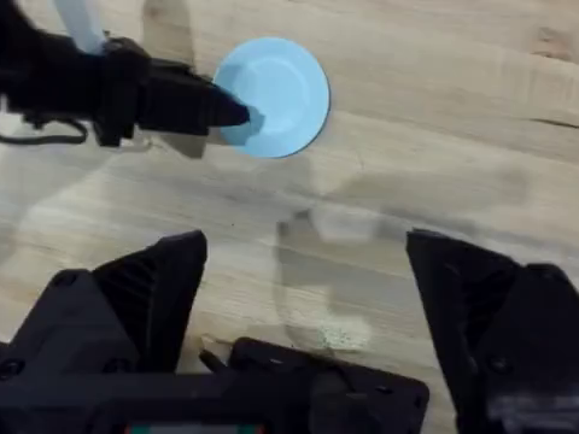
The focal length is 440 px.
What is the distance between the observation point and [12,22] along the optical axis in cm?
25.9

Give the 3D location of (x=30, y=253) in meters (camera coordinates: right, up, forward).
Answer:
(-0.268, -0.038, 0.466)

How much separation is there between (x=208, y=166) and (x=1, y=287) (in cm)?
25.4

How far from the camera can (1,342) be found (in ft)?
1.567

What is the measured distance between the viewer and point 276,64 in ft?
1.386

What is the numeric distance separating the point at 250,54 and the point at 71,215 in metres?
0.244

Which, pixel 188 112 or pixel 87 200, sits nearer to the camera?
pixel 188 112

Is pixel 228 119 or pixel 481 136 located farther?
pixel 481 136

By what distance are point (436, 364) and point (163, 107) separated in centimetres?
34.9

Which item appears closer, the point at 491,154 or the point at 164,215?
the point at 491,154

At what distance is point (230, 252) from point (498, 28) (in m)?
0.336

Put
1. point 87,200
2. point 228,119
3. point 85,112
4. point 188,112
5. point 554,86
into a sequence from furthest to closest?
point 87,200 > point 554,86 > point 228,119 > point 188,112 > point 85,112

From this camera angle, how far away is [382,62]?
419 millimetres

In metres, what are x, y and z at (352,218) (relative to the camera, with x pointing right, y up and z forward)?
(0.063, -0.002, 0.434)

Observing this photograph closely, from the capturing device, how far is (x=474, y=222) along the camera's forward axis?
1.390 feet

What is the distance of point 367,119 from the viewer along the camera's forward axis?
1.394ft

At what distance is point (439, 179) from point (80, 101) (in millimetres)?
314

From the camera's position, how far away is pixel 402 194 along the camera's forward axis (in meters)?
0.428

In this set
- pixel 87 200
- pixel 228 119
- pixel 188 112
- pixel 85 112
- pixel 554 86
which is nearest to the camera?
pixel 85 112

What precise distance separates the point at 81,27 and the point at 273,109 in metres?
0.185

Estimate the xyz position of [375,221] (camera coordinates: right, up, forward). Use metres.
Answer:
(0.085, -0.004, 0.432)

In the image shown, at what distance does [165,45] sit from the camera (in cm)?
43.6

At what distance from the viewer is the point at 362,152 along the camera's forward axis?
0.428 meters
